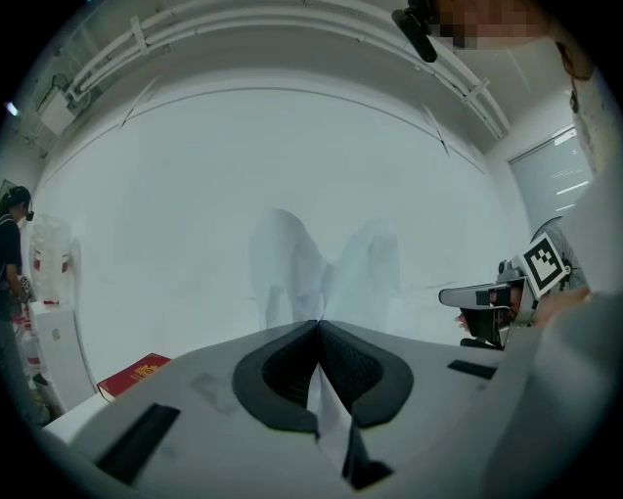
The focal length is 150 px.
> What is the depth value of point (221, 261)? In inches, please. Tell me briefly.
16.9 inches.
> What's the depth of point (384, 235) in this frame? In inches, please. Tell me briefly.
Approximately 21.4 inches.
> For this image, is point (188, 276) less than 30 inches away from the camera?
Yes
> Point (233, 205): more than 28 inches from the lens or not?
No
> Estimate the camera's range to point (328, 116). In inches, please. Tell me briefly.
About 23.1 inches from the camera.
> What distance is there between point (221, 261) and point (328, 116)? In inches, please. Tell me briefly.
Close to 32.0 inches.
